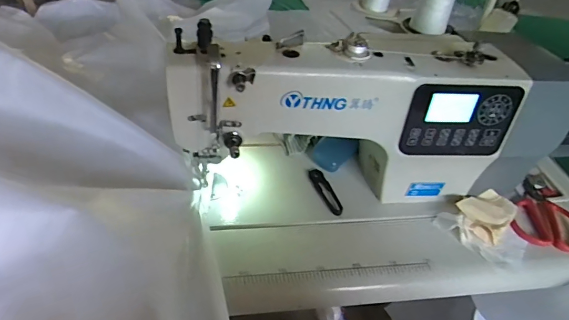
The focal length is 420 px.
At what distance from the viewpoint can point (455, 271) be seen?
59.3 centimetres

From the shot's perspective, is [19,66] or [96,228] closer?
[96,228]

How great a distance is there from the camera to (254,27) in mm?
2083

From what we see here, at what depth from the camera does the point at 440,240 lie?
2.098 ft

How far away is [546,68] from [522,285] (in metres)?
0.332

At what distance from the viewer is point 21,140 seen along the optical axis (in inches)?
22.92

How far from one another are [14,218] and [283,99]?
33.9cm

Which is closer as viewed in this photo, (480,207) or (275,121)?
(275,121)

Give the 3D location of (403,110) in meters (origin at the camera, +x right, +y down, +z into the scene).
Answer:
(0.152, -0.064, 0.550)

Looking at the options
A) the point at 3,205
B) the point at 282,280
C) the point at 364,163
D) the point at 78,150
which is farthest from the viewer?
the point at 364,163

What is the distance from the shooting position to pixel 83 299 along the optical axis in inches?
16.25

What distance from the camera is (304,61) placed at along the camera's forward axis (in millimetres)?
529

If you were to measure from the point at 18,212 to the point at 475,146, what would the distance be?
587 mm

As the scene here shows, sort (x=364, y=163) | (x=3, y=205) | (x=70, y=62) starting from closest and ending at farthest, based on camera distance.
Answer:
(x=3, y=205), (x=364, y=163), (x=70, y=62)

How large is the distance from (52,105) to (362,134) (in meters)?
0.473

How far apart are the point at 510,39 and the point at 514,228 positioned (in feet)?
1.053

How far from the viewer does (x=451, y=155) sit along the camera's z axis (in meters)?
0.604

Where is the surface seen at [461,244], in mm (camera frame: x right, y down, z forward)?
(258, 123, 628)

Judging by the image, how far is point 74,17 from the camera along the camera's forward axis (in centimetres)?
208.6

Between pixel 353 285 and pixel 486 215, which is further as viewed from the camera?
pixel 486 215

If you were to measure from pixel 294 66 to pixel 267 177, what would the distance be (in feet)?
0.792

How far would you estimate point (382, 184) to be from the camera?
2.109ft

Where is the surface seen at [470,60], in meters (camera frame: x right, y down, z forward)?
(0.237, -0.128, 0.553)
